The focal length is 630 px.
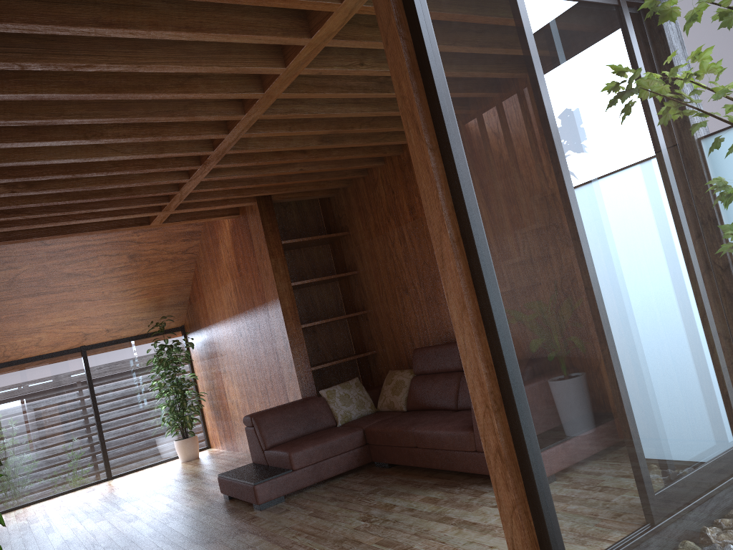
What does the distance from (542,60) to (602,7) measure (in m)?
0.23

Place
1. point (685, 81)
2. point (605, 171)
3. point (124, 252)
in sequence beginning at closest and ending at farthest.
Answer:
point (685, 81), point (605, 171), point (124, 252)

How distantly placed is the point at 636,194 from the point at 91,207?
3.98 metres

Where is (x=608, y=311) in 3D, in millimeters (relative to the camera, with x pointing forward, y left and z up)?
(1817, -662, -93)

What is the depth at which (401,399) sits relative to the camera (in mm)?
4954

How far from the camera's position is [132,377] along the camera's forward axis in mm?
7570

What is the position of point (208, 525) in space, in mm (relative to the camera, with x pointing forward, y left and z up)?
(4157, 1102, -1615)

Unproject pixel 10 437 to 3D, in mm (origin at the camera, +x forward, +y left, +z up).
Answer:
(6818, 3937, -1702)

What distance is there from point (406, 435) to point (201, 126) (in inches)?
92.0

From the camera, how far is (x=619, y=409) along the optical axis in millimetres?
1840

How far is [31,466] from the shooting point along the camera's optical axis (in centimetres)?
687

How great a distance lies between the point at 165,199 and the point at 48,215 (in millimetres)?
815

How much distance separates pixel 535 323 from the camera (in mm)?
2057

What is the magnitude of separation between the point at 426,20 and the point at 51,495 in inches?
268

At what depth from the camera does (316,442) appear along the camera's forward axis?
4517mm

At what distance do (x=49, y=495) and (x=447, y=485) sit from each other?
5200 millimetres

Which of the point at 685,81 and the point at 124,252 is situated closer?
the point at 685,81

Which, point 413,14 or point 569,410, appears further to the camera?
point 413,14

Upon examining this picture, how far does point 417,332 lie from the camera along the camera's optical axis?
5.30m

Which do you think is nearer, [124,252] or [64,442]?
[124,252]

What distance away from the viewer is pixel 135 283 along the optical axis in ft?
22.8

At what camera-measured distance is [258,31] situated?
262 cm

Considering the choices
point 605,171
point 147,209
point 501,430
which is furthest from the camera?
point 147,209
